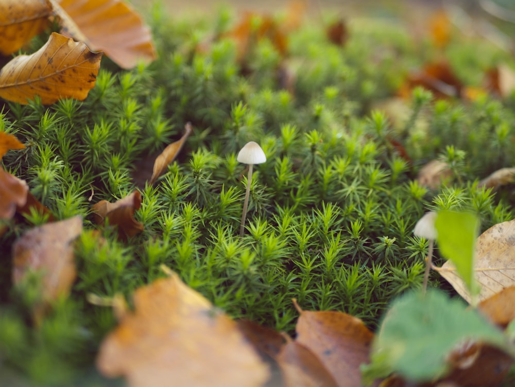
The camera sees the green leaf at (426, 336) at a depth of 21.5 cm.
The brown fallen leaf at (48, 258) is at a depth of 23.3 cm.
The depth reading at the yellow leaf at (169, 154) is 30.7 cm.
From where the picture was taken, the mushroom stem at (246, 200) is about 28.1 cm away.
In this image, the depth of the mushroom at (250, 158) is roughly 27.9 cm.
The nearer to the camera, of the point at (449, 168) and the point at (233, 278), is the point at (233, 278).
